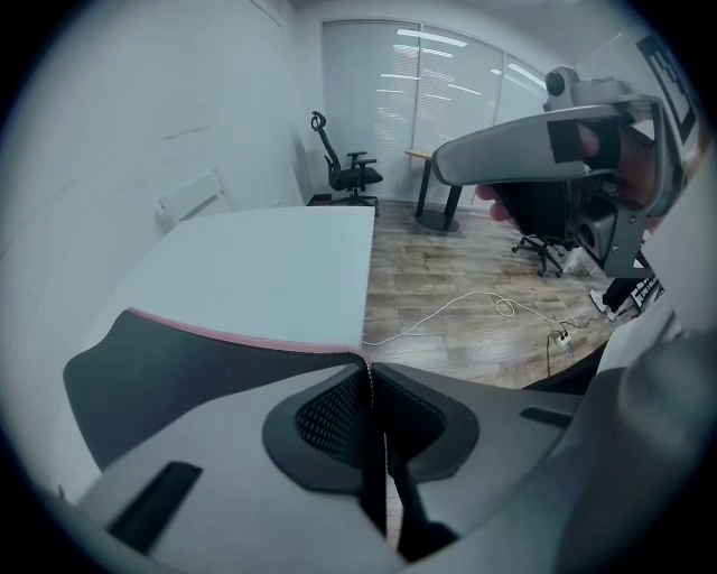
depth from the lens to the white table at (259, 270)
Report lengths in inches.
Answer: Somewhere near 7.9 inches.
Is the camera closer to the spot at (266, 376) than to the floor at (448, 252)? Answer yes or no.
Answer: Yes.
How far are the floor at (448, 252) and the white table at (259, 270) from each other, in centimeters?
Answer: Somewhere around 153.5 centimeters.
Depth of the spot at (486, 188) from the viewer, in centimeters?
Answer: Maybe 9.2 centimeters.
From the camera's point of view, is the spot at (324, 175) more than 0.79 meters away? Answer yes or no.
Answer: Yes.
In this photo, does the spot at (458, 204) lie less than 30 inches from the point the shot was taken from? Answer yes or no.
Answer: No.
